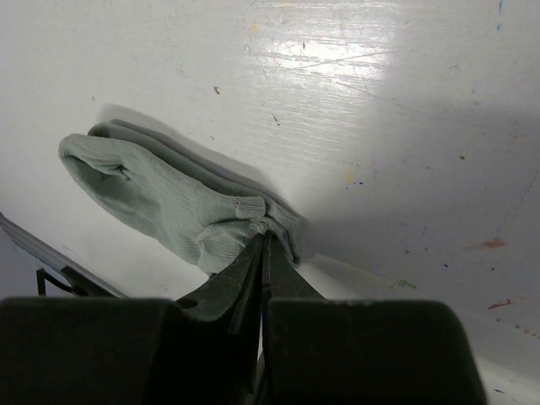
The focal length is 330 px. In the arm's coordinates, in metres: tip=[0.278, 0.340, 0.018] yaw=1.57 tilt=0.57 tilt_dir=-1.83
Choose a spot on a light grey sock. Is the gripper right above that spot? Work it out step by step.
Light grey sock: pixel (203, 215)
Where the gripper would land: (274, 231)
Error right in the image: about -0.031 m
Error up in the image: about 0.004 m
Image right, in the arm's axes = (cos(yaw), sin(yaw)) = (cos(1.57), sin(1.57)) = (0.001, 1.000)
Image up, in the arm's axes = (-sin(yaw), cos(yaw)) = (-1.000, 0.001)
Move = error right * image right + error up * image up = -0.031 * (0.001, 1.000) + 0.004 * (-1.000, 0.001) = (-0.004, -0.031) m
Goal = tip + move = (0.278, 0.340) + (-0.004, -0.031) = (0.274, 0.309) m
Distance to move = sqrt((-0.004)^2 + (-0.031)^2) = 0.031 m
Lined up (within 0.02 m)? 0.031 >= 0.02, so no
